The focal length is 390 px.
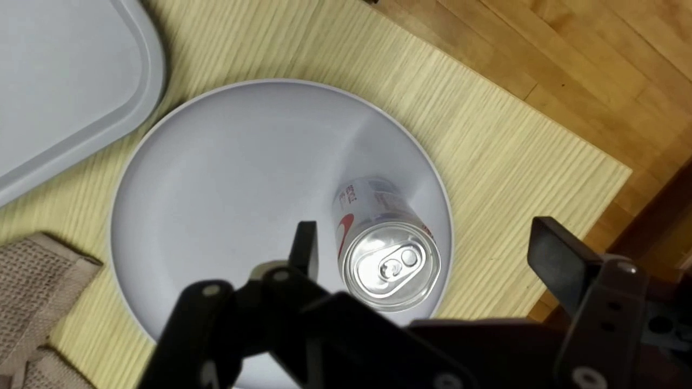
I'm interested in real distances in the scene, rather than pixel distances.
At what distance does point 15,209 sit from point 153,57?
16.8cm

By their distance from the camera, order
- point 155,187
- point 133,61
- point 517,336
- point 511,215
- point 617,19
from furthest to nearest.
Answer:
point 617,19 > point 511,215 > point 155,187 > point 133,61 > point 517,336

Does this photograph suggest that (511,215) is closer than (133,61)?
No

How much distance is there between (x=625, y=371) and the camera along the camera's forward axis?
70 millimetres

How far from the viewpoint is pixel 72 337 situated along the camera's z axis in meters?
0.336

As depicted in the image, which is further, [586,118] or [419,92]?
[586,118]

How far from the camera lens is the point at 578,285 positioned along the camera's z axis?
0.126 meters

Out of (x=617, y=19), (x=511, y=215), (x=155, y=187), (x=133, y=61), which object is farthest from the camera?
(x=617, y=19)

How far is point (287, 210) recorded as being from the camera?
0.313m

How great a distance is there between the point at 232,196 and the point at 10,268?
0.170 meters

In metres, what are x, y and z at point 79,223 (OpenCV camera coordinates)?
(-0.212, 0.026, 0.309)

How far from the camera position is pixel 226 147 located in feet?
0.968

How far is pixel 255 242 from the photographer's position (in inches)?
12.55

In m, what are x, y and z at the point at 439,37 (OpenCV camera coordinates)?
(0.222, -0.378, 0.978)

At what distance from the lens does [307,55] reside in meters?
0.285

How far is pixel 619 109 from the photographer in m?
1.055

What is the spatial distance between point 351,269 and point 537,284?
0.217 m

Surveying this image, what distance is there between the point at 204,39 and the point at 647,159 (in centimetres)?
124.5

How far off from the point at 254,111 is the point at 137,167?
9.5 centimetres

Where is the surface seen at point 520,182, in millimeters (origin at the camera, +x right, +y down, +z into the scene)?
(139, -6, 322)

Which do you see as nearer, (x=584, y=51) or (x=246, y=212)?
(x=246, y=212)

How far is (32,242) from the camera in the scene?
299mm

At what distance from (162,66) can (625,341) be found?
283 mm
